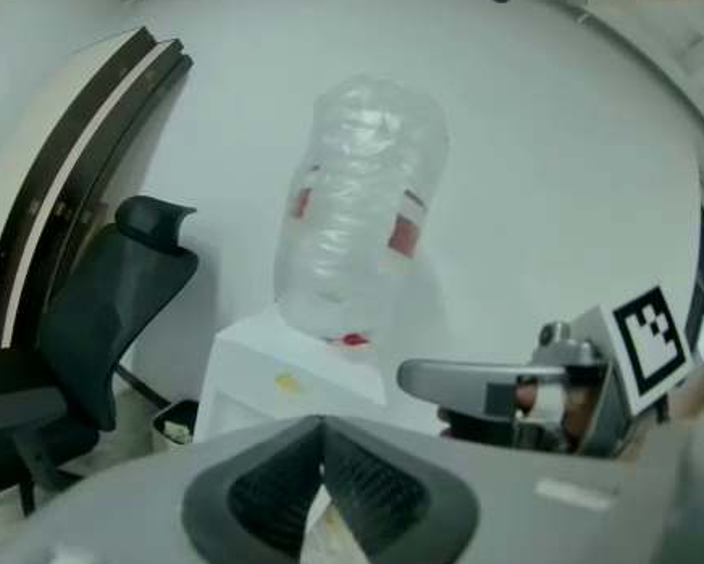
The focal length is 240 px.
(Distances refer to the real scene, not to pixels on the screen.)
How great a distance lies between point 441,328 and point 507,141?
2.192 feet

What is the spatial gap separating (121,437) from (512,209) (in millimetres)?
1733

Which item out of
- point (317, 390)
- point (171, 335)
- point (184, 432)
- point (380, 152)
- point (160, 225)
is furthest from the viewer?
point (171, 335)

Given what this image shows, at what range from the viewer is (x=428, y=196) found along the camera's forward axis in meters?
0.402

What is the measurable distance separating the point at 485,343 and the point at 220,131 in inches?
47.81

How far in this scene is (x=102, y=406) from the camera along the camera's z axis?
0.369 meters

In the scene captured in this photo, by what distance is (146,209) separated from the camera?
60.7 cm

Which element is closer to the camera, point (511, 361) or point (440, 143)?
point (440, 143)

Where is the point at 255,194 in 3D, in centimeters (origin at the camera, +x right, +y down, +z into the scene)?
(-32.6, -31.1, 78.2)

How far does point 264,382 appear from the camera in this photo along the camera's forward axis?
324 millimetres

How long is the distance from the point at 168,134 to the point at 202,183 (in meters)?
0.347

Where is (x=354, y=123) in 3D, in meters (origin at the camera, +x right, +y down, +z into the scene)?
(0.011, -0.254, 0.360)

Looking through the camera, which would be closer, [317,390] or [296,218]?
[317,390]

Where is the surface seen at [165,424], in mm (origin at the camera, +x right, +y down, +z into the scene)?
(-704, 553, 675)

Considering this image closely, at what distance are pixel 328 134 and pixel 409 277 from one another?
0.489 m

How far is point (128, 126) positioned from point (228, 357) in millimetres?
1072

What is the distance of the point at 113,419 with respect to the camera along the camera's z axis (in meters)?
0.391

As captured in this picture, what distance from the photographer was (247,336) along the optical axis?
0.357 metres

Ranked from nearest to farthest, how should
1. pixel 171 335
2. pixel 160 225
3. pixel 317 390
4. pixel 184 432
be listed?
pixel 317 390 < pixel 160 225 < pixel 184 432 < pixel 171 335

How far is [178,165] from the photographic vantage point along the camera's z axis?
797 millimetres

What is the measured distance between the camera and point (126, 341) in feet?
1.399

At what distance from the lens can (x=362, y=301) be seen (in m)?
0.386
